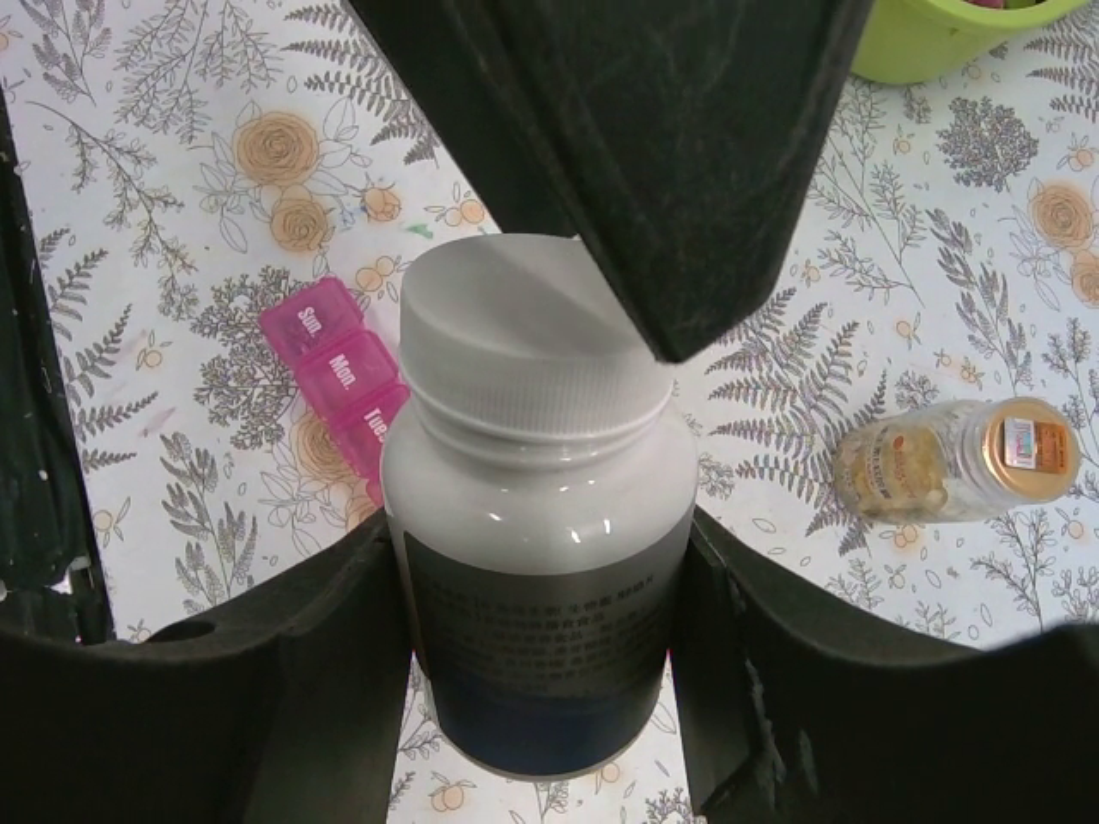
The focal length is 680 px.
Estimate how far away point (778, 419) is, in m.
0.333
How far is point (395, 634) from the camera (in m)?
0.118
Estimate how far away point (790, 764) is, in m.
0.069
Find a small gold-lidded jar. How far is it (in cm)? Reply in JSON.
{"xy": [953, 464], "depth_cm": 25.5}
